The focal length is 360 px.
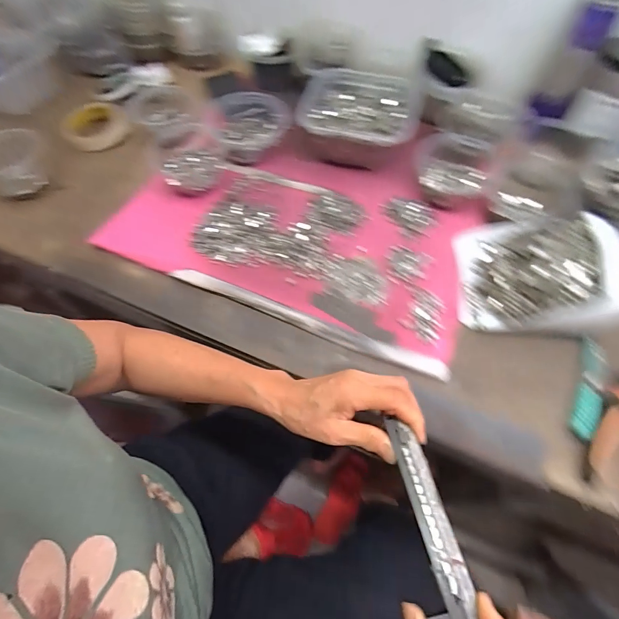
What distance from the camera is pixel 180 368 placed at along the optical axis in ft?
1.217

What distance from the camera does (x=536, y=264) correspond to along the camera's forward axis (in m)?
0.446

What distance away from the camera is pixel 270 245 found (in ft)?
1.706

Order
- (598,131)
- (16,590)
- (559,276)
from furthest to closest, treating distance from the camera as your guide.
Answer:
(598,131) → (559,276) → (16,590)

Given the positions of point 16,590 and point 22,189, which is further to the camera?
point 22,189

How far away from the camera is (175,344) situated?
39.3cm

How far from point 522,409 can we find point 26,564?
1.546 feet

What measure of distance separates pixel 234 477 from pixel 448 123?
65.1cm

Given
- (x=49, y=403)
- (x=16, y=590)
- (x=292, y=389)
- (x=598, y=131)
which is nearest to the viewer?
(x=16, y=590)

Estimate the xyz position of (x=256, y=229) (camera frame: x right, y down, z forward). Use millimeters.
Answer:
(-77, -118, 527)

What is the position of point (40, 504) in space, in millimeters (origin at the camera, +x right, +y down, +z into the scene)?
(-169, 122, 225)

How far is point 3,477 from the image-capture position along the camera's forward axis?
21.3 centimetres

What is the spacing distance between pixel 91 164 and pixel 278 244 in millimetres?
377

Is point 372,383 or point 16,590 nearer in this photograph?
point 16,590

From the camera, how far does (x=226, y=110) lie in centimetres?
64.6

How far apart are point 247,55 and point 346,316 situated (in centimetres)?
56.1

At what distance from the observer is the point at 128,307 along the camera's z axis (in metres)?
0.497

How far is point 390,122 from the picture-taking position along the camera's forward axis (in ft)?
1.956

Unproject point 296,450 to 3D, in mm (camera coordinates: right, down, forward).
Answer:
(-20, 225, 573)

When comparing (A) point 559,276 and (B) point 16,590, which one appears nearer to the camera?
(B) point 16,590

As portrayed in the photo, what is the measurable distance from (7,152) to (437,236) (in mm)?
707

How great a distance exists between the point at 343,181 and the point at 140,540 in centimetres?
52.4

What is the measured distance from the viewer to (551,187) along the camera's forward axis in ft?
1.885
